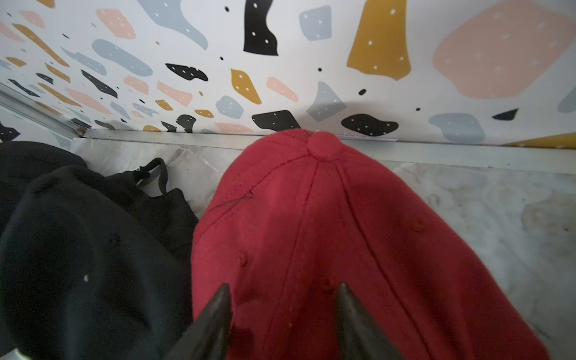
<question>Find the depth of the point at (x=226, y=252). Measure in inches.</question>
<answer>I'd estimate 4.0 in.</answer>
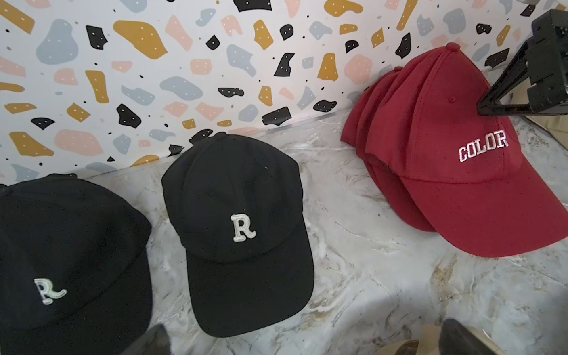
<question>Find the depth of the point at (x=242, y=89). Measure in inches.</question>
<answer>I'd estimate 18.4 in.</answer>
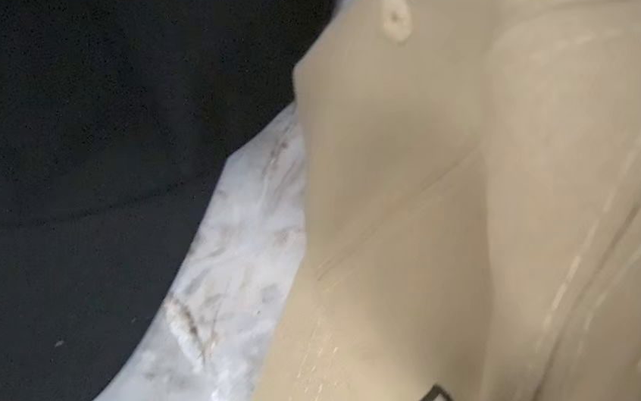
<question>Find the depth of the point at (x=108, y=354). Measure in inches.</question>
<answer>I'd estimate 8.8 in.</answer>
